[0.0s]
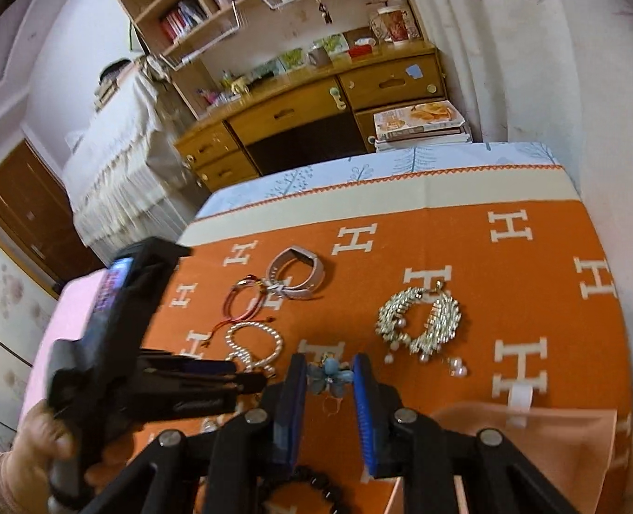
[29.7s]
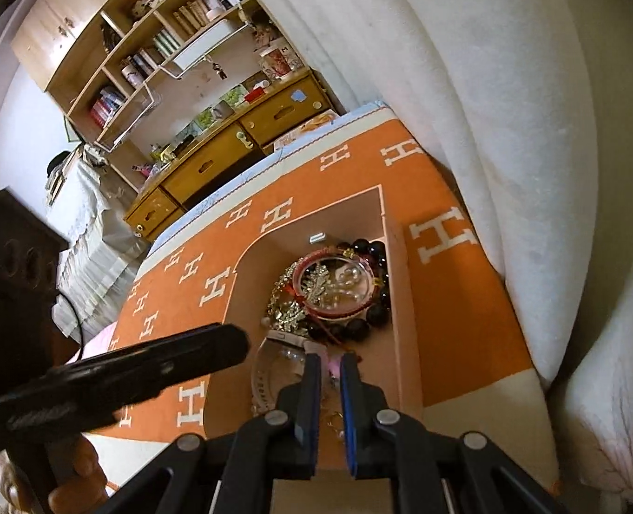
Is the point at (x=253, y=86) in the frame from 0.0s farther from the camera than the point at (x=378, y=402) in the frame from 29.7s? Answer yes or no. Yes
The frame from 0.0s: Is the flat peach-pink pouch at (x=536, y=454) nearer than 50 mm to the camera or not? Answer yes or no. No
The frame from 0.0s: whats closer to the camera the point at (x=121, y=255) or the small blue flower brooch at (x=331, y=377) small blue flower brooch at (x=331, y=377)
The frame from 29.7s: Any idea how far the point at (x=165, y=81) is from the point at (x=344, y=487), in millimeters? 1873
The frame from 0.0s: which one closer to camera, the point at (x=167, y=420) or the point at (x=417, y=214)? point at (x=167, y=420)
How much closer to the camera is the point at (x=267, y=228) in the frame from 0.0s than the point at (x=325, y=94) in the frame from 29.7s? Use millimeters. 575
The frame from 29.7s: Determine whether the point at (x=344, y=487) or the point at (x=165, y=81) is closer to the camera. point at (x=344, y=487)
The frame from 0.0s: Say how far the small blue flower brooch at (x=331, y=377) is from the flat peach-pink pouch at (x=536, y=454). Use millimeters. 155
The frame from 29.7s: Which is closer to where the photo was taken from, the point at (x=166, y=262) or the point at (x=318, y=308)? point at (x=318, y=308)
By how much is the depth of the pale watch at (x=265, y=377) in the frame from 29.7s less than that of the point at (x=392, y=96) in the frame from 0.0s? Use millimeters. 638
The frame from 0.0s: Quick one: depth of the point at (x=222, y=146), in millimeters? 1145
